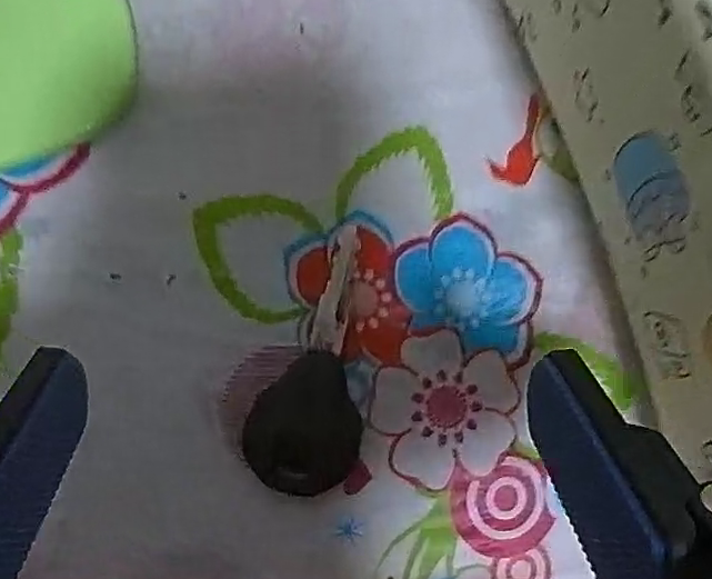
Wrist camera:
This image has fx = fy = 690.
[INFO] the point at <278, 377> distance from viewpoint: 0.187 meters
[INFO] the point at <678, 159> observed depth: 0.129 meters
[INFO] sensor-to-point at <121, 420> distance: 0.185 meters
